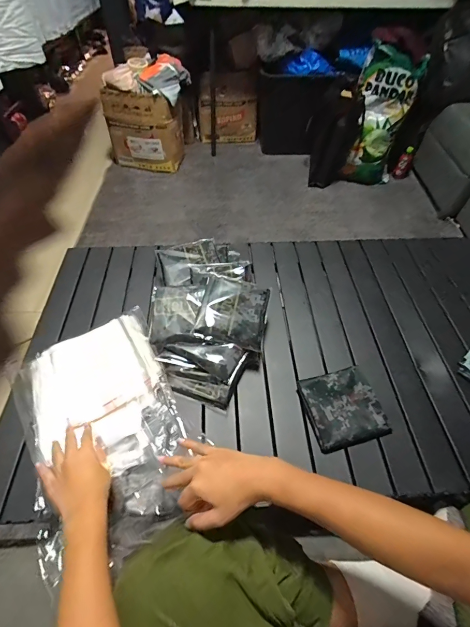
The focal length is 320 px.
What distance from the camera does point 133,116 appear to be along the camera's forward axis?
66.24 inches

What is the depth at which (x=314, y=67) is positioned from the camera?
1634 mm

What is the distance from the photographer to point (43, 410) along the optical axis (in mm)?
537

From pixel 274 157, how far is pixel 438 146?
2.860 feet

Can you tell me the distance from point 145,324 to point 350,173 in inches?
57.77

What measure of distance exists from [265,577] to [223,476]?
0.400ft

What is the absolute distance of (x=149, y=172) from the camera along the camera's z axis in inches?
74.97

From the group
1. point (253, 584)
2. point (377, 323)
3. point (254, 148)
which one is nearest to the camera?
point (253, 584)

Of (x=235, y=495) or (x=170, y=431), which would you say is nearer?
(x=235, y=495)

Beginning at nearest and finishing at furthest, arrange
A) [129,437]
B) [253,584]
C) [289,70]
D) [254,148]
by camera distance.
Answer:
[253,584], [129,437], [289,70], [254,148]

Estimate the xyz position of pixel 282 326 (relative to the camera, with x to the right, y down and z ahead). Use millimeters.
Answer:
(100, 28, 681)

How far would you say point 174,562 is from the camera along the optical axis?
0.361 metres

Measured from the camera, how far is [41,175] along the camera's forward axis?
1.919 m

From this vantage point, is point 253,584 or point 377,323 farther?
point 377,323

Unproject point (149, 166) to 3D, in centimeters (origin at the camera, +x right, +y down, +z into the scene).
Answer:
(-50.0, -85.6, 188.3)

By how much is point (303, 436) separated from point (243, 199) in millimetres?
1380

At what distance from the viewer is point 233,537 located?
39.9cm

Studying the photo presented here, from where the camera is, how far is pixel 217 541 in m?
0.391

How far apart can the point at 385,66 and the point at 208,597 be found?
1888 millimetres

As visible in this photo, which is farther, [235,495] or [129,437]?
[129,437]

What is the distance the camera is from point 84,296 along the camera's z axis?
0.720 meters

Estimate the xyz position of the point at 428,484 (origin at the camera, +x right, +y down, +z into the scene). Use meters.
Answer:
(0.298, 0.264, 0.497)

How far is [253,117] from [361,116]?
755 millimetres
